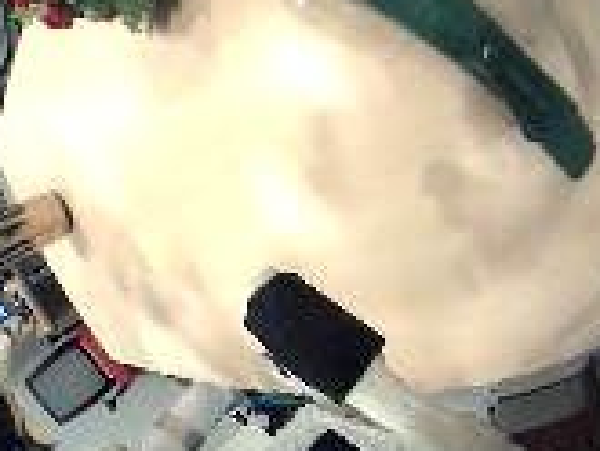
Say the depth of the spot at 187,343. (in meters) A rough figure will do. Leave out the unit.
0.44
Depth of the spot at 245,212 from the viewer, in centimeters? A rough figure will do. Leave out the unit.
28
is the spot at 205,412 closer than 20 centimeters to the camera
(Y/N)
N
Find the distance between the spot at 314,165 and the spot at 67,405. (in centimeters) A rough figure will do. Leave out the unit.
217
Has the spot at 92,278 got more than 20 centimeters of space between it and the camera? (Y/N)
Y
